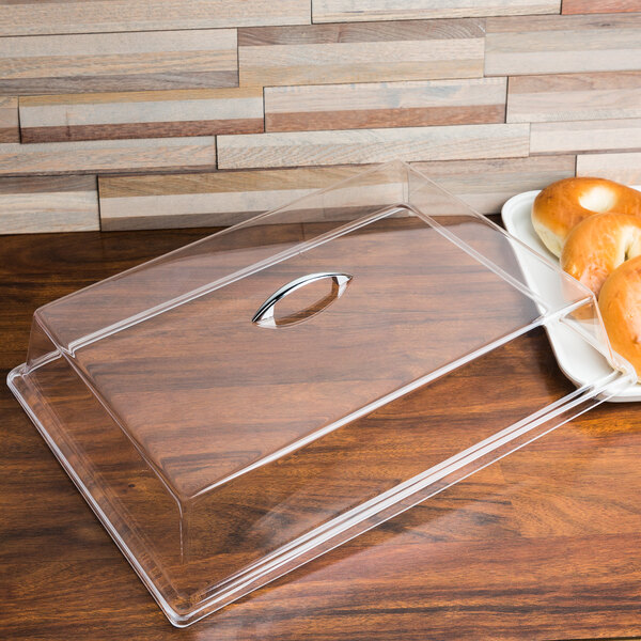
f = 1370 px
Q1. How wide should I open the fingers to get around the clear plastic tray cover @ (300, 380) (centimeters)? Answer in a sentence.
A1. The clear plastic tray cover @ (300, 380) is roughly 27.4cm across.

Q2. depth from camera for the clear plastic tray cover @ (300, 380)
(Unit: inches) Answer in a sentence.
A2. From the viewpoint of this photo, the clear plastic tray cover @ (300, 380) is 43.7in away.

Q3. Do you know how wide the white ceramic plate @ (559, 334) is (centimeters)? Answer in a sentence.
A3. The real width of the white ceramic plate @ (559, 334) is roughly 19.8cm.

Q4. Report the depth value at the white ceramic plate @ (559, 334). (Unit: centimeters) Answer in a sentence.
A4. Relative to the camera, the white ceramic plate @ (559, 334) sits at a depth of 119.3cm.

